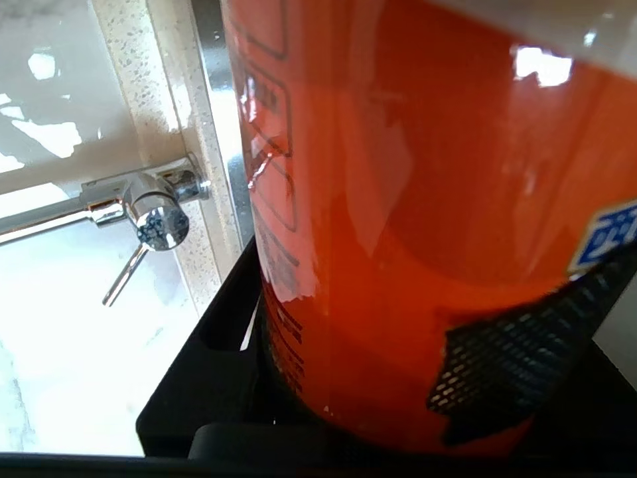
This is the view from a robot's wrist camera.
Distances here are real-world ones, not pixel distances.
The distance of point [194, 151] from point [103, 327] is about 248 millimeters.
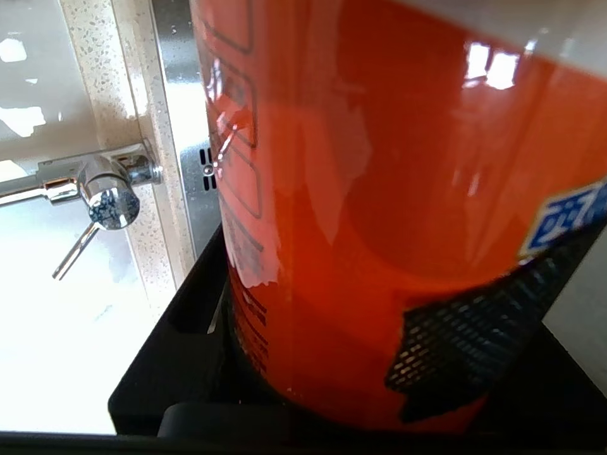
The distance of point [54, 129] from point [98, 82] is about 67 millimeters.
